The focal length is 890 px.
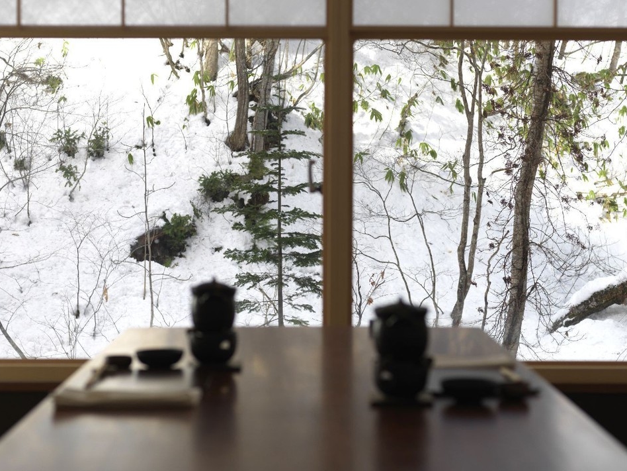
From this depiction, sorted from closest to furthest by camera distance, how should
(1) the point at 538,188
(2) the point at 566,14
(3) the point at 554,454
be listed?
(3) the point at 554,454, (2) the point at 566,14, (1) the point at 538,188

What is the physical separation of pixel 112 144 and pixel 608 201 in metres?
3.11

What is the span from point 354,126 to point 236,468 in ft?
14.6

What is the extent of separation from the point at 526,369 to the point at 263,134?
3.68 meters

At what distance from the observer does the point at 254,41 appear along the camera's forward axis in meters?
5.56

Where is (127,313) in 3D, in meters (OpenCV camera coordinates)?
(-1.16, 0.49, 5.54)

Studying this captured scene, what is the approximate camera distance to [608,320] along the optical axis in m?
5.48

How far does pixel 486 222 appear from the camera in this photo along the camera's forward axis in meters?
5.35

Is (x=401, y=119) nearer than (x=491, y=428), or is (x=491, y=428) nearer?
(x=491, y=428)

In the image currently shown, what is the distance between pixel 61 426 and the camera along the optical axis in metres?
1.55

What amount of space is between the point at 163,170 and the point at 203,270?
69 centimetres

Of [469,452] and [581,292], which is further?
[581,292]

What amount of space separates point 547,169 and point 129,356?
12.1 feet

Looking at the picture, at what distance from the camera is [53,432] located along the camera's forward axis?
4.95 feet

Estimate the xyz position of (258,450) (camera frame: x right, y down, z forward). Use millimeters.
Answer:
(-85, 335, 1384)

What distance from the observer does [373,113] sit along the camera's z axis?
5.53m

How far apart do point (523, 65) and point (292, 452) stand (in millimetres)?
4192

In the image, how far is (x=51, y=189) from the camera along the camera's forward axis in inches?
219

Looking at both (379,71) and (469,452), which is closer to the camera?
(469,452)

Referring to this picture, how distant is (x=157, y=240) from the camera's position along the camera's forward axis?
5636 mm

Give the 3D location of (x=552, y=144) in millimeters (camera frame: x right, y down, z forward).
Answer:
(1401, -531, 5218)

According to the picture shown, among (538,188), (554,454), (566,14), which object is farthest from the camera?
(538,188)

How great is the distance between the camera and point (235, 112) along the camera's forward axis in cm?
564
